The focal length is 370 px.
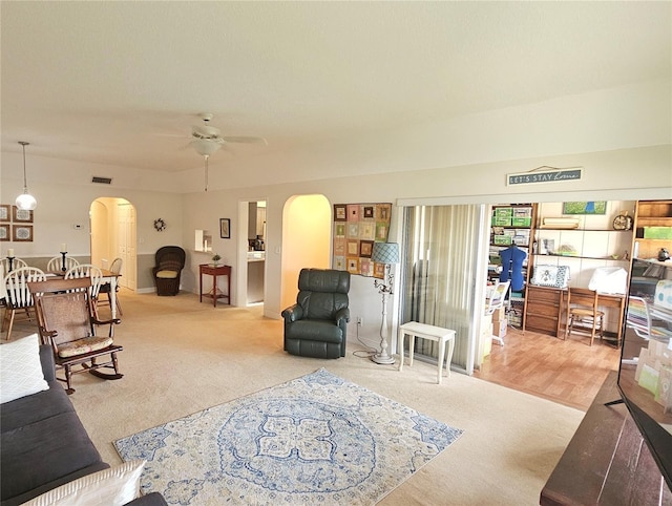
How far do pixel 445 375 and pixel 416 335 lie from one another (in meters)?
0.55

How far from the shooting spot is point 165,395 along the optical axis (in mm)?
3461

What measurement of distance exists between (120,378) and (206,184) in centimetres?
452

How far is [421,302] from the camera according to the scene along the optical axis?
464 cm

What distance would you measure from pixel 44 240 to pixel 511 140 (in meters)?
7.88

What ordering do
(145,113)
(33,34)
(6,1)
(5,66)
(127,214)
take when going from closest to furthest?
(6,1) → (33,34) → (5,66) → (145,113) → (127,214)

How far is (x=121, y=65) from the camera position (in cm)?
271

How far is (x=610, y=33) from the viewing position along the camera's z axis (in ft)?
7.02

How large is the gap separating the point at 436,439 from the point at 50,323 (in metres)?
3.69

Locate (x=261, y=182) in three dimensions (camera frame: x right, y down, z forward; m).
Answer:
(-1.25, -1.20, 6.34)

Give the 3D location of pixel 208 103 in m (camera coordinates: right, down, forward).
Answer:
(-1.19, -1.40, 3.50)

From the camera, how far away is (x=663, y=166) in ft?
9.39

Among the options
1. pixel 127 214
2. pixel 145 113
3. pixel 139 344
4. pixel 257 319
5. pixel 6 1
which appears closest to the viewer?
pixel 6 1

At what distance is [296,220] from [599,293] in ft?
15.6

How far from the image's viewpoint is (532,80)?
2.85 m

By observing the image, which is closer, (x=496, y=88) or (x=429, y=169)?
(x=496, y=88)

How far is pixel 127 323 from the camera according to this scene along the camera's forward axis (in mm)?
5789

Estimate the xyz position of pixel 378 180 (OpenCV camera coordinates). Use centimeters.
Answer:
(54, -93, 477)

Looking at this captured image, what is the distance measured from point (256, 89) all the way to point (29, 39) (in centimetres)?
149

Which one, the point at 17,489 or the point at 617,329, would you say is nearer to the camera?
the point at 17,489

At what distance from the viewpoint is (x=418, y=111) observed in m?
3.68

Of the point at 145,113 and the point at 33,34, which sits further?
the point at 145,113

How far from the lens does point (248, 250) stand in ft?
24.2
